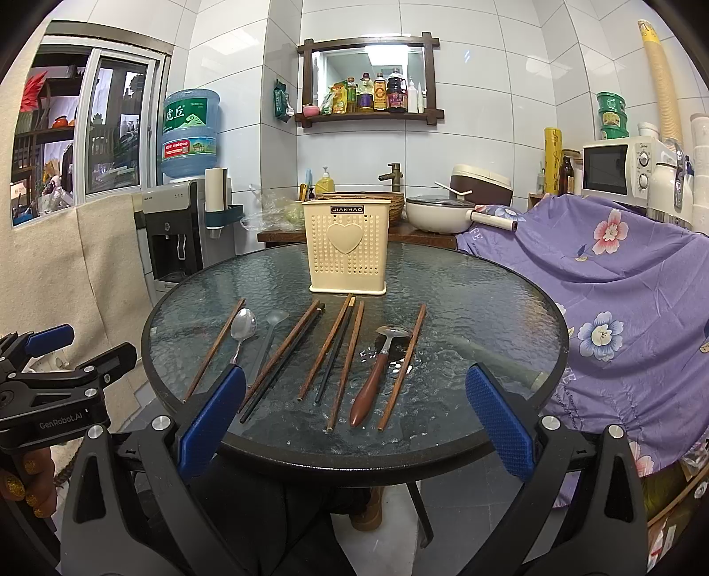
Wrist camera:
Q1. distance camera the pan at pixel (439, 212)
Give it in cm. Digits only.
A1. 92.9

Q2. How far is it from the metal spoon at pixel (242, 329) over to the pan at pixel (439, 212)? Give it in cm. Digits only.
A2. 81.5

Q3. The black chopstick at pixel (334, 354) — depth? Give it in cm. Digits only.
A3. 30.3

